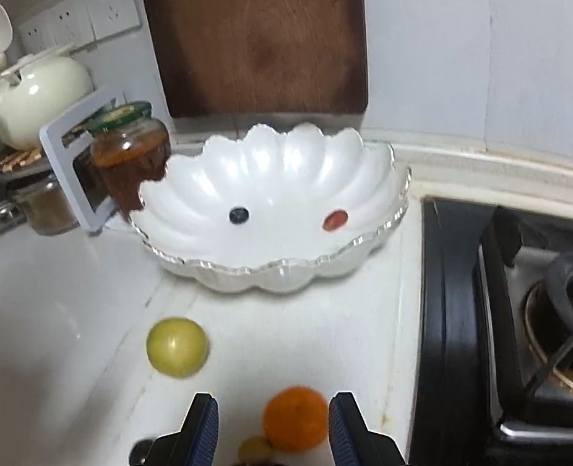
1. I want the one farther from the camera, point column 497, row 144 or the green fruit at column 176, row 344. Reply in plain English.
Checking point column 497, row 144 against the green fruit at column 176, row 344, the farther from the camera turns out to be point column 497, row 144.
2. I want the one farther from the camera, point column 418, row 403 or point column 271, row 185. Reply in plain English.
Checking point column 418, row 403 against point column 271, row 185, the farther from the camera turns out to be point column 271, row 185.
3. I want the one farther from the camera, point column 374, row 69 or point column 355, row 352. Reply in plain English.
Checking point column 374, row 69 against point column 355, row 352, the farther from the camera turns out to be point column 374, row 69.
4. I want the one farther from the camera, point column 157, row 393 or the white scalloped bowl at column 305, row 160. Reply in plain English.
Checking point column 157, row 393 against the white scalloped bowl at column 305, row 160, the farther from the camera turns out to be the white scalloped bowl at column 305, row 160.
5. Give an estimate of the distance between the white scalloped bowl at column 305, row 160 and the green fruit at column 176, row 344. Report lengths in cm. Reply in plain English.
distance from the white scalloped bowl at column 305, row 160 to the green fruit at column 176, row 344 is roughly 30.3 cm
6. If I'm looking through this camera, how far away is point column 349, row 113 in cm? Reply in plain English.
Point column 349, row 113 lies at roughly 43.9 cm from the camera.
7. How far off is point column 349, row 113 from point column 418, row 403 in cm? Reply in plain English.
In the real scene, point column 418, row 403 and point column 349, row 113 are separated by 33.0 cm, point to point.
